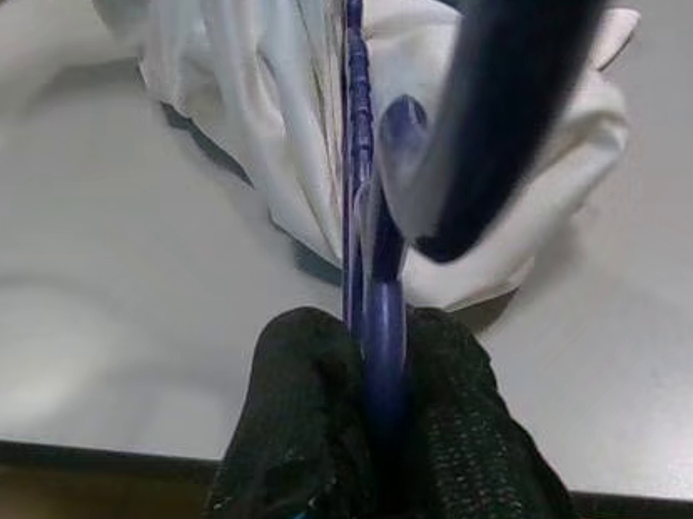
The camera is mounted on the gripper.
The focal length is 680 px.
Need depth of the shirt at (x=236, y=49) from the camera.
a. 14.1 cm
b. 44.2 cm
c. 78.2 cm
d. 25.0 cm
d. 25.0 cm
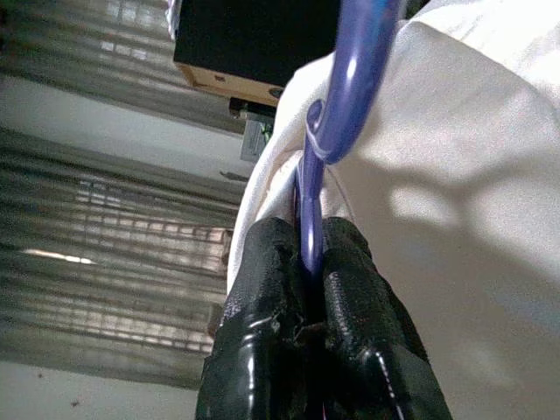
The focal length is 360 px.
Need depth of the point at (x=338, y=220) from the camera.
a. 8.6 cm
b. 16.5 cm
a. 8.6 cm
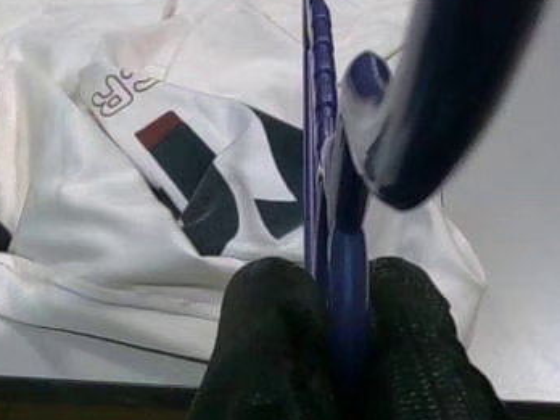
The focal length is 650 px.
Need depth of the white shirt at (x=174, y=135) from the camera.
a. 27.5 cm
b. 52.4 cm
a. 27.5 cm
